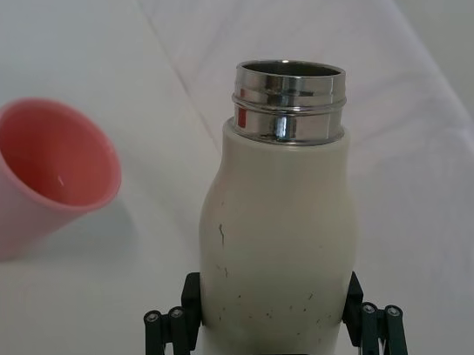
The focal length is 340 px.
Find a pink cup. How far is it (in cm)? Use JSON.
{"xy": [48, 168], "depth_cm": 20.8}
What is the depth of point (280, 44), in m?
0.455
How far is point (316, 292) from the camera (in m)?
0.129
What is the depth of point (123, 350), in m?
0.234
